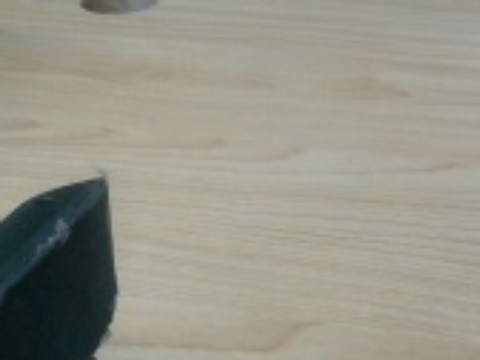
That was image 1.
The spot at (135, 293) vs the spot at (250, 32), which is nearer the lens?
the spot at (135, 293)
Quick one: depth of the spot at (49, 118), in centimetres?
roughly 28.7 centimetres
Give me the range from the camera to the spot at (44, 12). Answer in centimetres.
roughly 41.3 centimetres
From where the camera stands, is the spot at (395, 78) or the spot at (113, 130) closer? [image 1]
the spot at (113, 130)
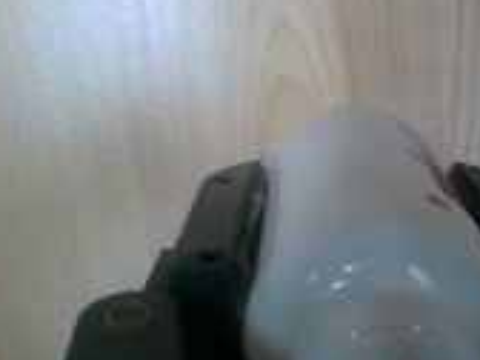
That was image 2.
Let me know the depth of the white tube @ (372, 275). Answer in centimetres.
roughly 7.1 centimetres
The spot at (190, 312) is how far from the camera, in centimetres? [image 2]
roughly 7.8 centimetres
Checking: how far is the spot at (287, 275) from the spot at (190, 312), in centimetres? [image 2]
roughly 1.4 centimetres
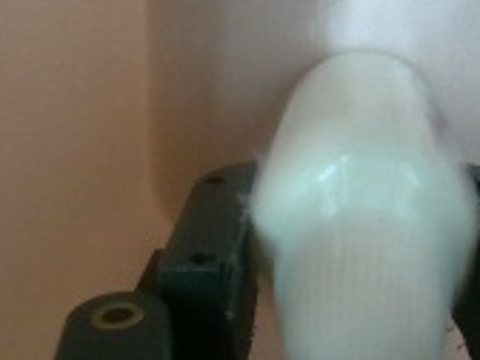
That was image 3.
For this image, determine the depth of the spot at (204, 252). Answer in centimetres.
roughly 8.0 centimetres
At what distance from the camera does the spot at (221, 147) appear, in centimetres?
roughly 12.5 centimetres
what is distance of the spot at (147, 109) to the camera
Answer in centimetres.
roughly 13.3 centimetres
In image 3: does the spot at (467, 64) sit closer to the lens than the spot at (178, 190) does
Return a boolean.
true
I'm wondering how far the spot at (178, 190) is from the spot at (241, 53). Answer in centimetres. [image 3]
roughly 3.5 centimetres
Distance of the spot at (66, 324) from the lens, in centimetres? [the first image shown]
roughly 8.2 centimetres
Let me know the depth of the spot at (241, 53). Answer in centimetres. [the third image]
roughly 12.3 centimetres
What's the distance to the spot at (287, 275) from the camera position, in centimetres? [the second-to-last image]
roughly 7.4 centimetres
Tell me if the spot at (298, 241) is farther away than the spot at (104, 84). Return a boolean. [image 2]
false
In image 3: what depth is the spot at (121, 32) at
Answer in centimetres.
roughly 12.6 centimetres
